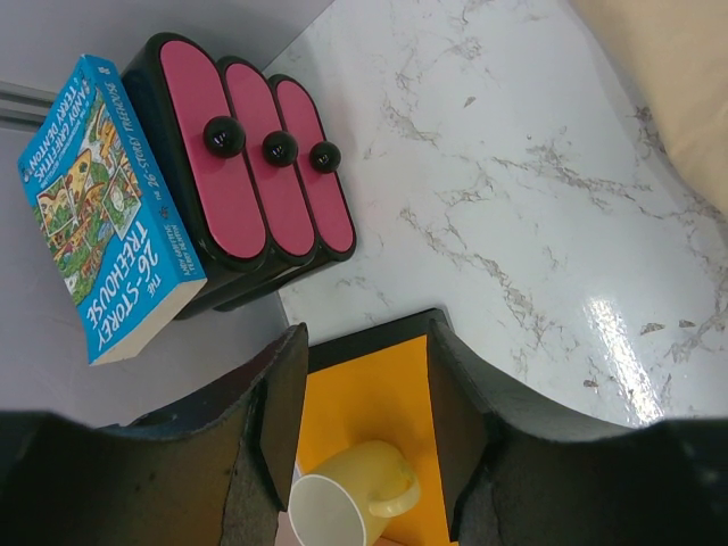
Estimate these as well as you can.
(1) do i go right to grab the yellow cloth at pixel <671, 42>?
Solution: Yes
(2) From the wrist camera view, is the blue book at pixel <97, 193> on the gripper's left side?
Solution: Yes
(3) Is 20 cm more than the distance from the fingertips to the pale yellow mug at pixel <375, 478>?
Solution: No
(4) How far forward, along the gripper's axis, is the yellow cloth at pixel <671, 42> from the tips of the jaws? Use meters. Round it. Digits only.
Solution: 0.22
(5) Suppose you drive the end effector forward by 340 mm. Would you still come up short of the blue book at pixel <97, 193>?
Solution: No
